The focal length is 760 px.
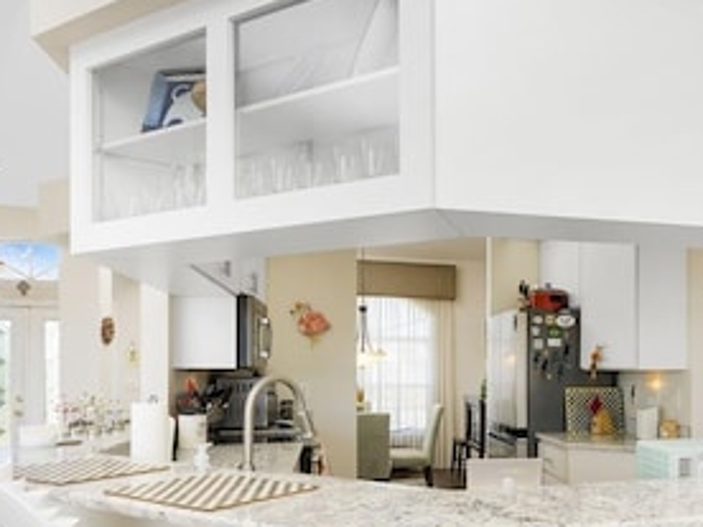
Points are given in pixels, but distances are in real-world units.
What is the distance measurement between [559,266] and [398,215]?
395 cm

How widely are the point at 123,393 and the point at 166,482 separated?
4532mm

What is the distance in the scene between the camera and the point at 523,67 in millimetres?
1667

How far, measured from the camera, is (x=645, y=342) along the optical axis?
13.4 ft

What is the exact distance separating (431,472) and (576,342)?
146 inches

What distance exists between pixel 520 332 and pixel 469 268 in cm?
455

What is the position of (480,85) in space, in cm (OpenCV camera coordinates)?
(28, -37, 165)

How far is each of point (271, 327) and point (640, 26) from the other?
4.62 meters

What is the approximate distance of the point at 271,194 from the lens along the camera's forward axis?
1.95 m

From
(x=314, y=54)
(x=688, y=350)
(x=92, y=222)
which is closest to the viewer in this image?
(x=314, y=54)

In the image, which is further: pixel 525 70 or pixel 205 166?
pixel 205 166

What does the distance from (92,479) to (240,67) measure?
3.58 feet

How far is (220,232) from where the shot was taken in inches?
79.6

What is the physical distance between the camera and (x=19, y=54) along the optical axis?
6056mm

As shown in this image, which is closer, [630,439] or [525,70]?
[525,70]

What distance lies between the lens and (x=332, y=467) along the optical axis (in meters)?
6.03

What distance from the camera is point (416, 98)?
166cm

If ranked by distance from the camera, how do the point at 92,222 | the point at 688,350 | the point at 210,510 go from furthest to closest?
the point at 688,350, the point at 92,222, the point at 210,510

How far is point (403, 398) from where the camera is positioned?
9.65 meters

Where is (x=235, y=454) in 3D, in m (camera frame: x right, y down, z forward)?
(-0.46, 0.81, 3.30)

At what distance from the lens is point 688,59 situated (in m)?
1.72

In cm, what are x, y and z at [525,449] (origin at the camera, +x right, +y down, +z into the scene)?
(119, 127, 497)

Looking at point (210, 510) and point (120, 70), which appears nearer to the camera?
point (210, 510)
